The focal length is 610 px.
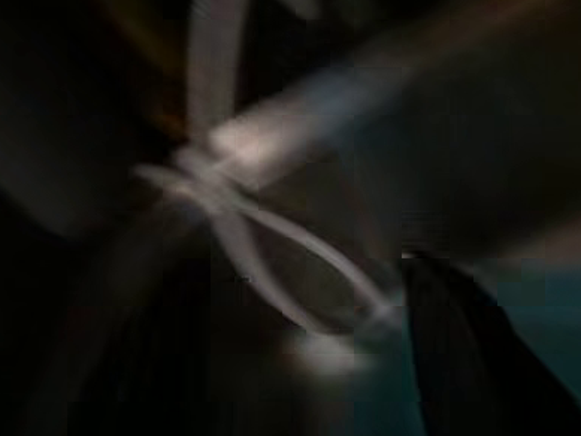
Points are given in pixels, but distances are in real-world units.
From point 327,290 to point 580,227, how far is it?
17.4 cm

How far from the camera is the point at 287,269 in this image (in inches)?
17.15

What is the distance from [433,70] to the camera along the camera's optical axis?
1.177 feet

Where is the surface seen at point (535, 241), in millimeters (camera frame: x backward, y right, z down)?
(-414, 164, 15)

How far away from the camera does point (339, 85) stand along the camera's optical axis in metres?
0.365

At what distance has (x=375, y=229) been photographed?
41.7 centimetres

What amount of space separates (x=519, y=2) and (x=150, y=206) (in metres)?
0.269

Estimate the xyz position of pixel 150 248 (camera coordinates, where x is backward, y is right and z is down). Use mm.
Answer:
(-422, -99, 21)

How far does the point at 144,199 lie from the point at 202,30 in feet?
0.509

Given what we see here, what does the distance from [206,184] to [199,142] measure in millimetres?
23

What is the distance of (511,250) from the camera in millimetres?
417

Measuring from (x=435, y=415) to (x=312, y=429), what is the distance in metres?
0.376

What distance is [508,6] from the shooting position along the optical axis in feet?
1.098

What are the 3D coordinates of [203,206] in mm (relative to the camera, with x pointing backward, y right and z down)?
(-408, -59, -8)

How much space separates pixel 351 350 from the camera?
0.456 m

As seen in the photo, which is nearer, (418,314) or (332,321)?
(418,314)

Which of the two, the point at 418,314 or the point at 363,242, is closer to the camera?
the point at 418,314

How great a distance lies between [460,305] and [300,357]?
394 mm

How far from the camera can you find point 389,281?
17.24 inches

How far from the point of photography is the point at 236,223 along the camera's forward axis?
328mm
